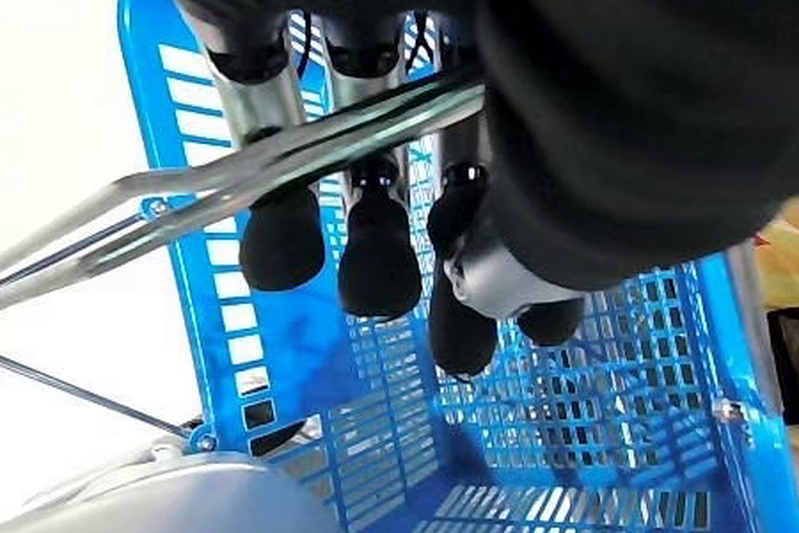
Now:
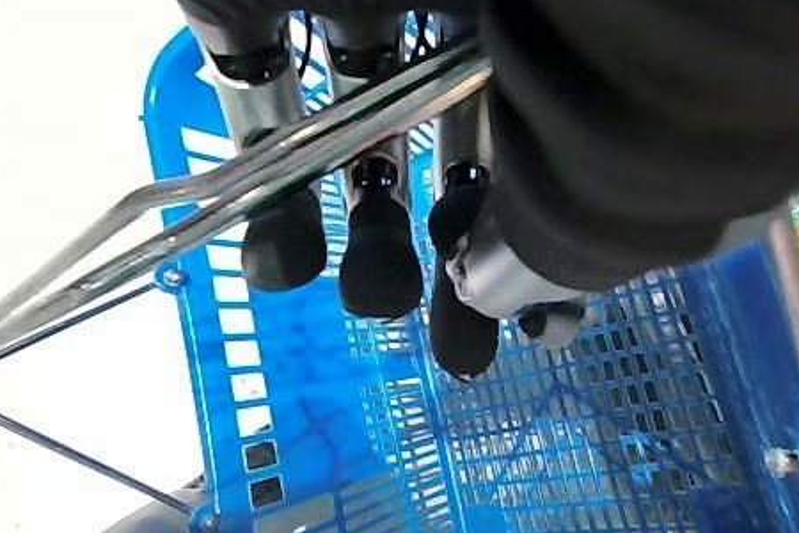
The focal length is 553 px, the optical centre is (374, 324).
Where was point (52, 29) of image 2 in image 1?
[90, 0]
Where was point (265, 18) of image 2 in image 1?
on the gripper
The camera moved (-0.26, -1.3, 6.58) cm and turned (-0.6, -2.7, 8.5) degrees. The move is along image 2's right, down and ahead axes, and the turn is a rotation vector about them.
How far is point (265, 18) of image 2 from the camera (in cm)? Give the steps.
Same point in image 1: it moves with the camera, so can't triangulate
Depth ≈ 8.8 cm
